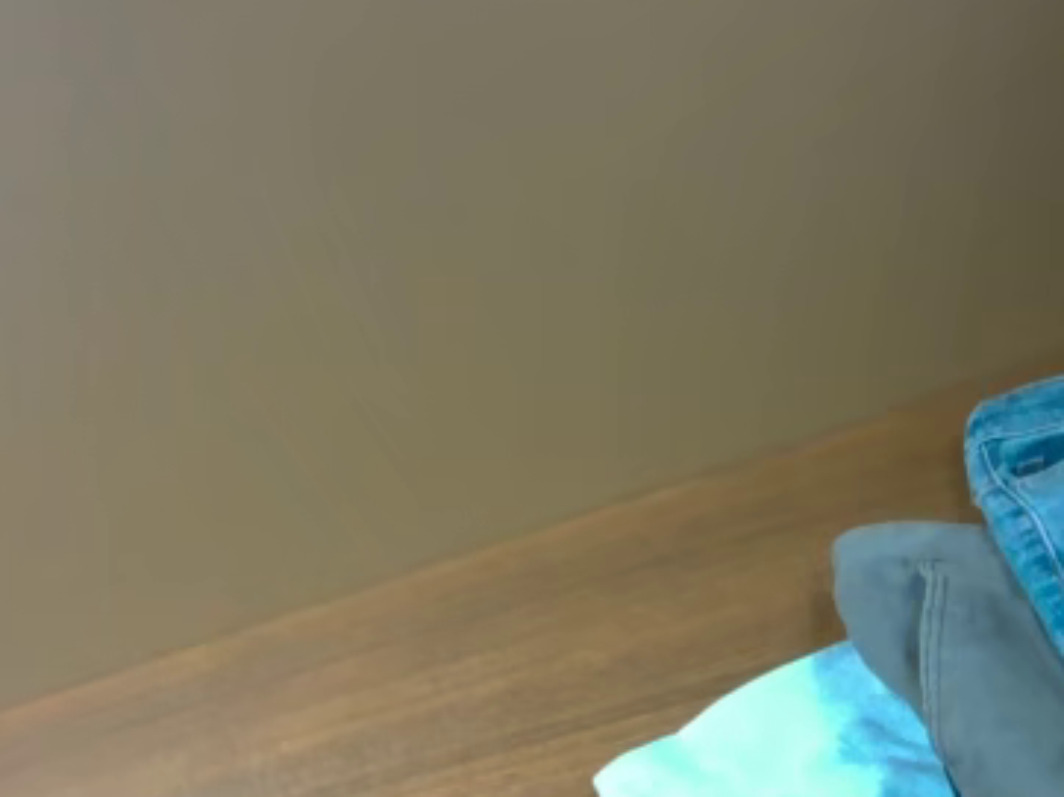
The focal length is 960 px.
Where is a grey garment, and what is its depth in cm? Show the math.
Pixel: (947, 636)
Edge pixels: (935, 748), (1062, 669)
Span in the image = √((1062 − 935)² + (748 − 669)²) = 150 px
Real span ≈ 4.8 cm
Distance from the camera = focal length × real span / span in the image = 960 × 4.8 / 150 = 30.7 cm
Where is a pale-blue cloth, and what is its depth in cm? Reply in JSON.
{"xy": [798, 780], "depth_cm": 34.6}
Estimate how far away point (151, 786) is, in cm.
53.8
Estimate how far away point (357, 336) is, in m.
0.589
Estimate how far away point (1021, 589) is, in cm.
35.1
